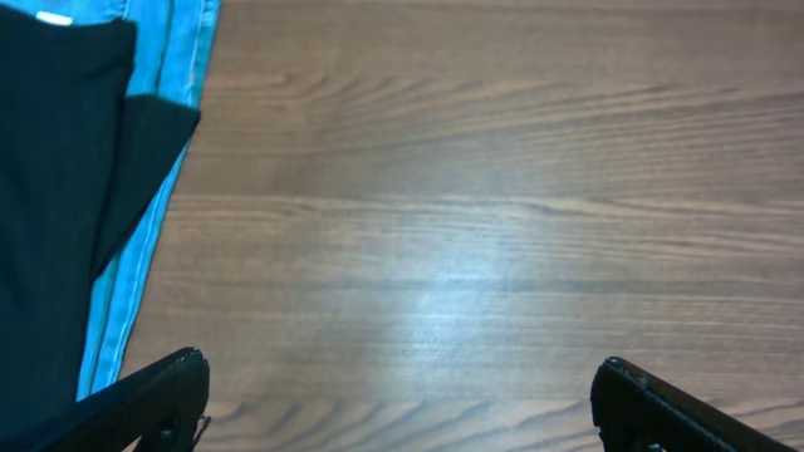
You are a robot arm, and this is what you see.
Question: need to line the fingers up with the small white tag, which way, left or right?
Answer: Left

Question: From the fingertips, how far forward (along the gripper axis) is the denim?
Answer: ~13.7 inches

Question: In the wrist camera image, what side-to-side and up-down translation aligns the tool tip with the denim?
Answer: 8.2 inches left / 3.0 inches up

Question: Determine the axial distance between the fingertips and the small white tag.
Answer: ~12.8 inches

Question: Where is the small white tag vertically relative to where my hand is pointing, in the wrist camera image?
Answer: 3.1 inches up

